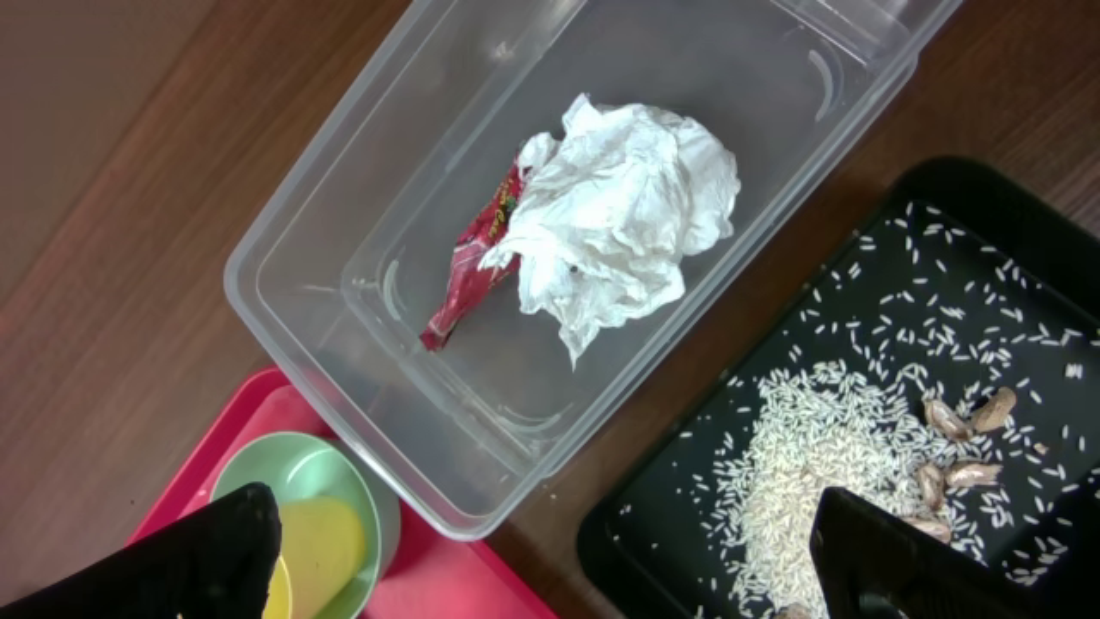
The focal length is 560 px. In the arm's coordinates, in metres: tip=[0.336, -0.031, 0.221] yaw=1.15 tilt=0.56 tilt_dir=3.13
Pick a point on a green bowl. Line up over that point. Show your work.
Green bowl: pixel (293, 461)
Where the gripper would land: (645, 401)
Gap right in the picture ≈ -0.212 m
Gap up in the picture ≈ -0.040 m
Picture right, in the arm's axes = (cos(yaw), sin(yaw)) = (cos(1.15), sin(1.15)) = (0.408, 0.913)
Picture up, in the arm's axes = (-sin(yaw), cos(yaw)) = (-0.913, 0.408)
Move = gap right · picture right + gap up · picture up = -0.212 · (0.408, 0.913) + (-0.040) · (-0.913, 0.408) = (-0.050, -0.210) m
New position = tip + move = (0.336, -0.031) + (-0.050, -0.210) = (0.286, -0.241) m
Distance to move = √((-0.050)² + (-0.210)²) = 0.216 m
Lined up to begin with (within 0.02 m)? 0.216 ≥ 0.02, so no
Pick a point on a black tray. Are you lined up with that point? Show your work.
Black tray: pixel (650, 561)
Where the gripper would land: (645, 401)
Gap right in the picture ≈ 0.002 m
Gap up in the picture ≈ -0.089 m
Picture right, in the arm's axes = (cos(yaw), sin(yaw)) = (cos(1.15), sin(1.15)) = (0.408, 0.913)
Picture up, in the arm's axes = (-sin(yaw), cos(yaw)) = (-0.913, 0.408)
Move = gap right · picture right + gap up · picture up = 0.002 · (0.408, 0.913) + (-0.089) · (-0.913, 0.408) = (0.082, -0.034) m
New position = tip + move = (0.336, -0.031) + (0.082, -0.034) = (0.418, -0.065) m
Distance to move = √(0.082² + (-0.034)²) = 0.089 m
Lined up (within 0.02 m)? 0.089 ≥ 0.02, so no
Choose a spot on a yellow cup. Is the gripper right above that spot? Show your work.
Yellow cup: pixel (322, 556)
Where the gripper would land: (645, 401)
Gap right in the picture ≈ -0.168 m
Gap up in the picture ≈ -0.083 m
Picture right, in the arm's axes = (cos(yaw), sin(yaw)) = (cos(1.15), sin(1.15)) = (0.408, 0.913)
Picture up, in the arm's axes = (-sin(yaw), cos(yaw)) = (-0.913, 0.408)
Move = gap right · picture right + gap up · picture up = -0.168 · (0.408, 0.913) + (-0.083) · (-0.913, 0.408) = (0.007, -0.187) m
New position = tip + move = (0.336, -0.031) + (0.007, -0.187) = (0.343, -0.218) m
Distance to move = √(0.007² + (-0.187)²) = 0.187 m
Lined up (within 0.02 m)? 0.187 ≥ 0.02, so no
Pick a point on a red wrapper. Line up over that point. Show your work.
Red wrapper: pixel (471, 282)
Where the gripper would land: (645, 401)
Gap right in the picture ≈ -0.099 m
Gap up in the picture ≈ 0.067 m
Picture right, in the arm's axes = (cos(yaw), sin(yaw)) = (cos(1.15), sin(1.15)) = (0.408, 0.913)
Picture up, in the arm's axes = (-sin(yaw), cos(yaw)) = (-0.913, 0.408)
Move = gap right · picture right + gap up · picture up = -0.099 · (0.408, 0.913) + 0.067 · (-0.913, 0.408) = (-0.102, -0.063) m
New position = tip + move = (0.336, -0.031) + (-0.102, -0.063) = (0.234, -0.094) m
Distance to move = √((-0.102)² + (-0.063)²) = 0.120 m
Lined up to begin with (within 0.02 m)? 0.120 ≥ 0.02, so no
